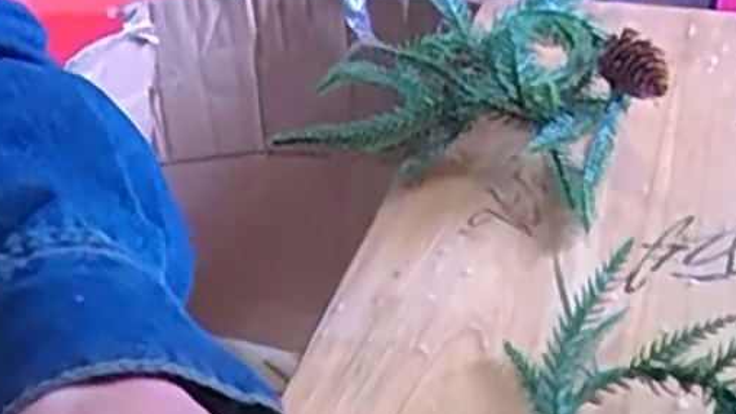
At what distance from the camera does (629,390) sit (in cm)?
28.7

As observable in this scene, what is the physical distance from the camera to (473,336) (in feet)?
1.076

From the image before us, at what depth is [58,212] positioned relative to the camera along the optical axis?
0.226 meters

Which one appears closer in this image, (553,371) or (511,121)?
(553,371)

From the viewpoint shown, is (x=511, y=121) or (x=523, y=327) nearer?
(x=523, y=327)

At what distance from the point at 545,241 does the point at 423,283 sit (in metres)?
0.049

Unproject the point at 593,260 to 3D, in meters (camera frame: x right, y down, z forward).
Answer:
(0.081, 0.019, 0.359)

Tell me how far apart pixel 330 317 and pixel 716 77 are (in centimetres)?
21.7

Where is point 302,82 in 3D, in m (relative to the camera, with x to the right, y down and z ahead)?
(-0.076, -0.147, 1.195)

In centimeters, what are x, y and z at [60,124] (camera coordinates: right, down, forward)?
(-8.2, -2.2, 27.4)

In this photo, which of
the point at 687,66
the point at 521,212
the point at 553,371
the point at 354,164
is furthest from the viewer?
the point at 354,164

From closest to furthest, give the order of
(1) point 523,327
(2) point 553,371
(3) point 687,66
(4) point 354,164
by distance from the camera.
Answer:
(2) point 553,371 < (1) point 523,327 < (3) point 687,66 < (4) point 354,164

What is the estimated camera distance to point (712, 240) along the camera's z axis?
353 millimetres

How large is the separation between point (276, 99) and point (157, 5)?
179mm

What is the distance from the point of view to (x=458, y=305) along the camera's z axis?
1.114 feet

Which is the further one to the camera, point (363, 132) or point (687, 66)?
point (687, 66)

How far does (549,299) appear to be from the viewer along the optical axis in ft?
1.113

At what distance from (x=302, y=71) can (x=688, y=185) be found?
0.846m

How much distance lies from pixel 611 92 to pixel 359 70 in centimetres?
10.7

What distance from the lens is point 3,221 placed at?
231 mm

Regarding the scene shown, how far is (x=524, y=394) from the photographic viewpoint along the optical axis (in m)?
0.307

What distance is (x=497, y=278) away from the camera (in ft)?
1.148

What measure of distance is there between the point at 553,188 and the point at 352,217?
747mm
